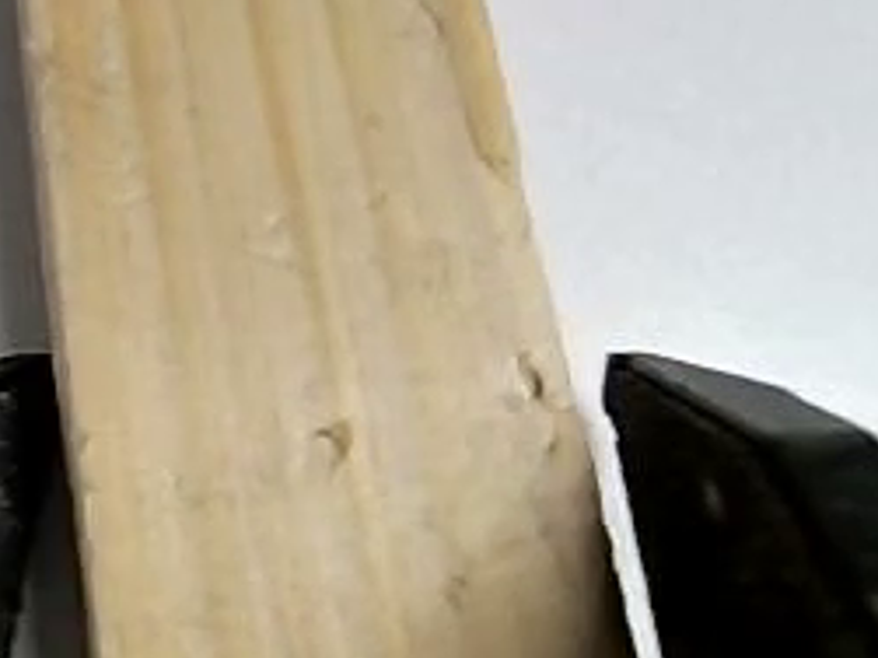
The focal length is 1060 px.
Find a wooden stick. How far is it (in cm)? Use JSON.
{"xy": [358, 638], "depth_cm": 8.3}
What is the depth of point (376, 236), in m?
0.097
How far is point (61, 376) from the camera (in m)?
0.087
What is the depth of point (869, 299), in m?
0.122
